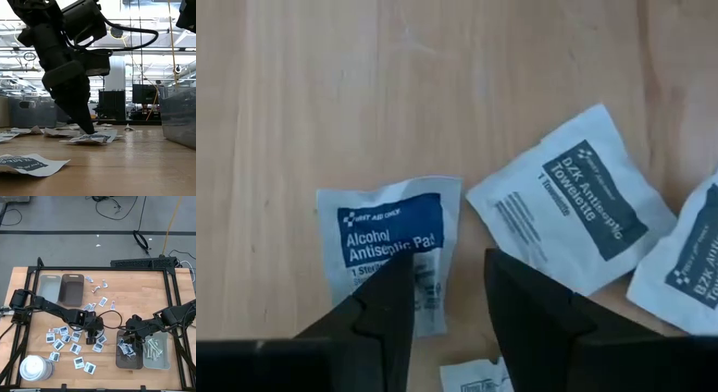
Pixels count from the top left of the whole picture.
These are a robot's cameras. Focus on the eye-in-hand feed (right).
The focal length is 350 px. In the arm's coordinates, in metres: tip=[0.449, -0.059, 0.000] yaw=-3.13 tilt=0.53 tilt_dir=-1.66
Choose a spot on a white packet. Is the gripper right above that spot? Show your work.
White packet: at (570, 201)
Going straight down, the gripper lands at: (446, 261)
Error right in the image ≈ 0.039 m
Error up in the image ≈ 0.019 m
Image right, in the arm's axes = (cos(yaw), sin(yaw)) = (cos(-3.13), sin(-3.13)) = (-1.000, -0.012)
Image up, in the arm's axes = (-sin(yaw), cos(yaw)) = (0.012, -1.000)
Move = error right * image right + error up * image up = 0.039 * (-1.000, -0.012) + 0.019 * (0.012, -1.000) = (-0.039, -0.019) m
Goal = tip + move = (0.449, -0.059) + (-0.039, -0.019) = (0.410, -0.078) m
Distance to move = sqrt((-0.039)^2 + (-0.019)^2) = 0.043 m
Lined up (within 0.02 m)? 0.043 >= 0.02, so no
